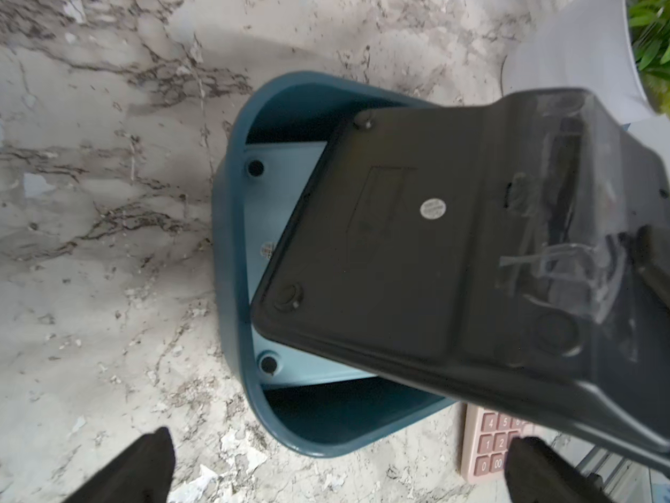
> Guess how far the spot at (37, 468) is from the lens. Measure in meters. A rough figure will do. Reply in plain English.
The range from the camera to the spot at (37, 468) is 0.15 m.
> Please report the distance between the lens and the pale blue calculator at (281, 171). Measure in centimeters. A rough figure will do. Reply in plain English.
The camera is separated from the pale blue calculator at (281, 171) by 18 cm.
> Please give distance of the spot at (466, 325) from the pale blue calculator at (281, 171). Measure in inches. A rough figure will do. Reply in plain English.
The Euclidean distance from the spot at (466, 325) to the pale blue calculator at (281, 171) measures 5 in.
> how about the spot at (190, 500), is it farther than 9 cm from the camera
Yes.
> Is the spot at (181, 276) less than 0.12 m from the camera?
No.
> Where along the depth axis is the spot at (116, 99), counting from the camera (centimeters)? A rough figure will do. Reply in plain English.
From where the picture was taken, the spot at (116, 99) is about 18 cm away.
